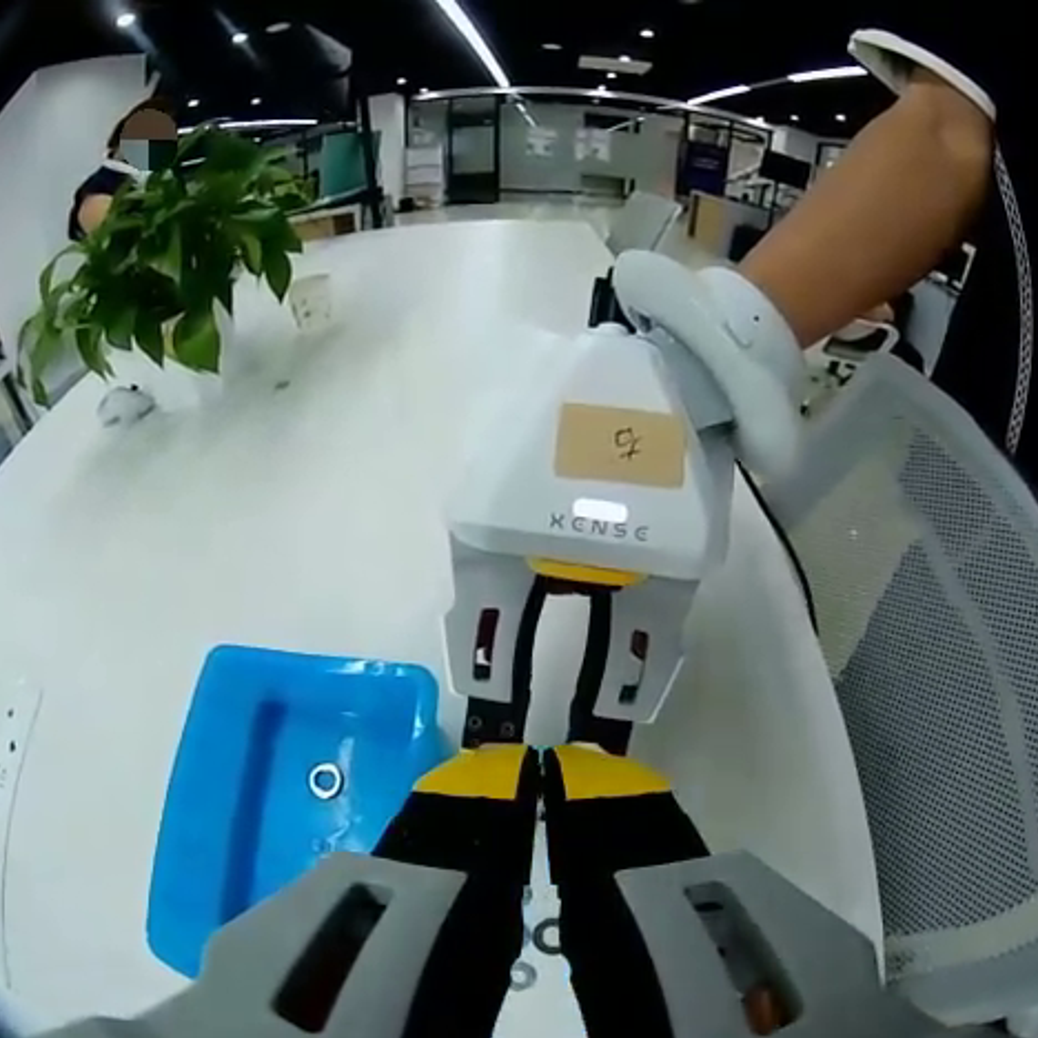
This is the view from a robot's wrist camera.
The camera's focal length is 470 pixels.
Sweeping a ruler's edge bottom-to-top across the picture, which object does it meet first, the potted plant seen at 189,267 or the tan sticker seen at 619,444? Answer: the tan sticker
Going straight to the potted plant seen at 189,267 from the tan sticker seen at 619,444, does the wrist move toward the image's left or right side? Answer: left
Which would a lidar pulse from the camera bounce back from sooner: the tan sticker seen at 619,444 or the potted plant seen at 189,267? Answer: the tan sticker
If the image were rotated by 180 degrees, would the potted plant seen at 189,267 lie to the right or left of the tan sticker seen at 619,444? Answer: right
